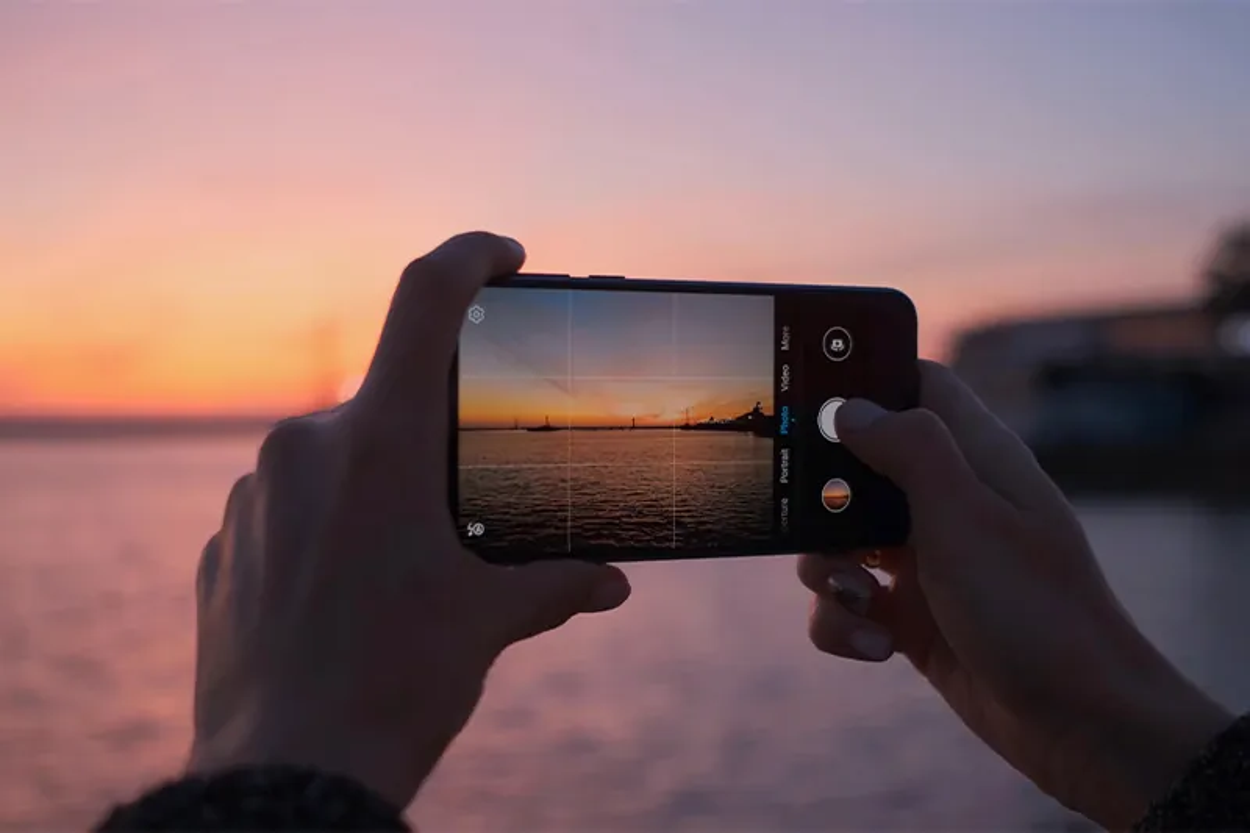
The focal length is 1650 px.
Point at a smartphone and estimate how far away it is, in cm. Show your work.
Pixel: (674, 416)
Edge pixels: (453, 430), (913, 402)
Apparent size = sqrt((913 - 453)^2 + (430 - 402)^2) = 461 px
True size ≈ 15.3 cm
Depth = focal length * true size / apparent size = 1650 * 15.3 / 461 = 54.8 cm
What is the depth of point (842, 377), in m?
0.572
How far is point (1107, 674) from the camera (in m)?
0.500
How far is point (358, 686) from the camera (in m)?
0.415
